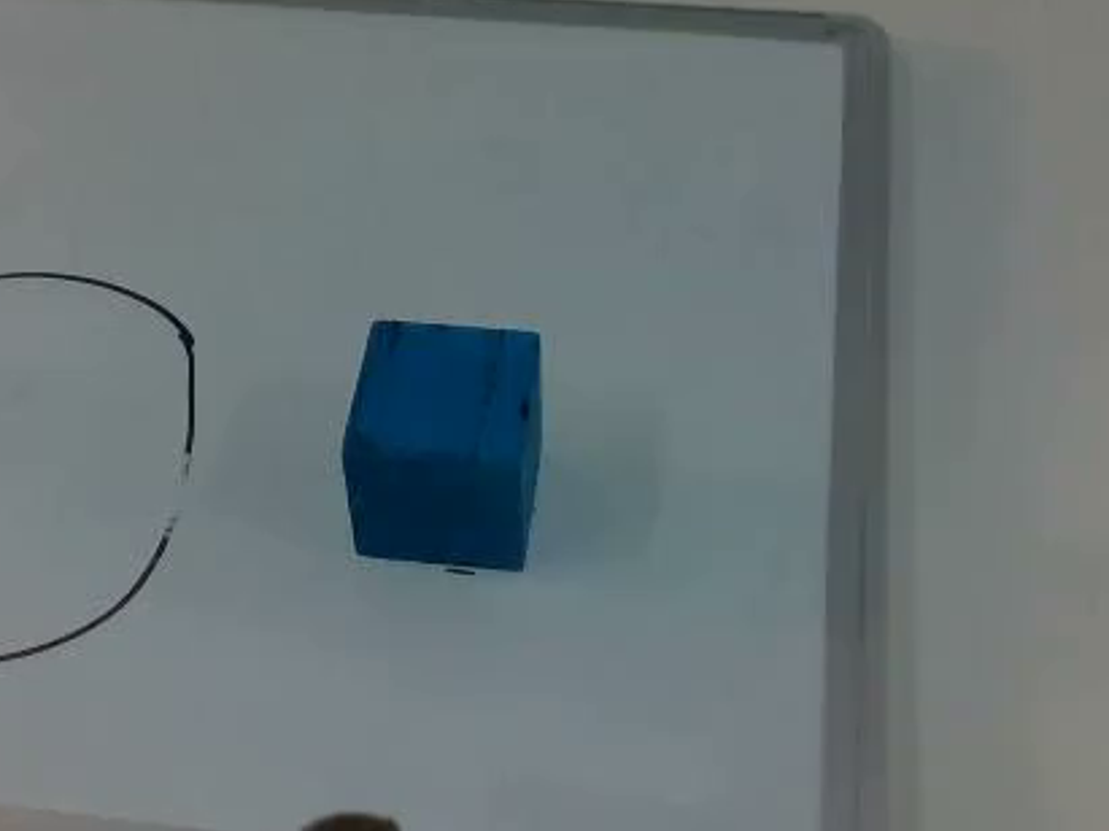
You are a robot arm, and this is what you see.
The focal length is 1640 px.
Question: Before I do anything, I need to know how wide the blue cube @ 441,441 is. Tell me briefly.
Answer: 2.1 inches wide.

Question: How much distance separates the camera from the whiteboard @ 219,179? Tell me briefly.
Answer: That's 23.3 inches.

